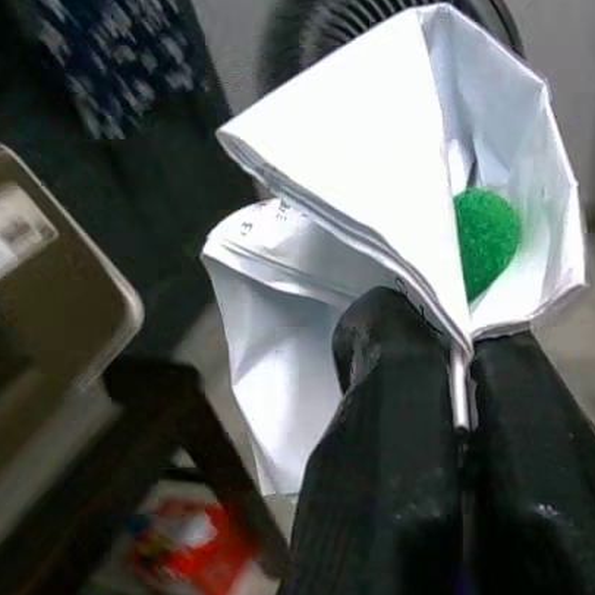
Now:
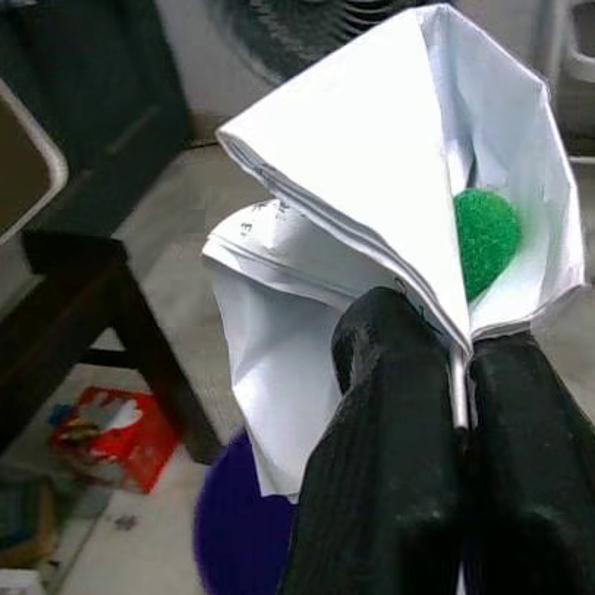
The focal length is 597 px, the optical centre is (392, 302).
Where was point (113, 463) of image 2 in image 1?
[186, 581]
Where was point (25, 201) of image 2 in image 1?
[103, 339]
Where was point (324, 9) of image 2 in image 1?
hidden
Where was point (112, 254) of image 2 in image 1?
[184, 377]
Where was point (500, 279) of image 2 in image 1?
moved
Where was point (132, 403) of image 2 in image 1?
[205, 519]
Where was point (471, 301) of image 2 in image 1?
moved
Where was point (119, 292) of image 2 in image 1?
[191, 414]
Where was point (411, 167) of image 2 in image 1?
moved
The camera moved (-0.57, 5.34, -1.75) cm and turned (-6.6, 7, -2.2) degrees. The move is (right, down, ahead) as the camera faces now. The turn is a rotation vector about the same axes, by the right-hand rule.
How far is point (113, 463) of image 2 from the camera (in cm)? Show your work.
In image 1: (186, 581)
Lens distortion: small
Corrected for the turn = (186, 581) rotated by (6.6, -7, 2.2) degrees = (103, 504)
Disparity in y = 504 − 463 = 41 px
Pixels from centre = 504 − 302 = 202 px
Depth = (focal length × move down − pixels from centre × move ahead) ÷ disparity = (597 × 5.34 − 202 × (-1.75)) ÷ 41 = (3187.98 − (-353.5)) ÷ 41 = 3541.48 ÷ 41 = 86.4 cm
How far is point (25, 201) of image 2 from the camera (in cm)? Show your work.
In image 1: (103, 339)
Lens distortion: small
Corrected for the turn = (103, 339) rotated by (6.6, -7, 2.2) degrees = (7, 257)
Disparity in y = 257 − 201 = 56 px
Pixels from centre = 257 − 302 = -45 px
Depth = (focal length × move down − pixels from centre × move ahead) ÷ disparity = (597 × 5.34 − (-45) × (-1.75)) ÷ 56 = (3187.98 − 78.75) ÷ 56 = 3109.23 ÷ 56 = 55.5 cm
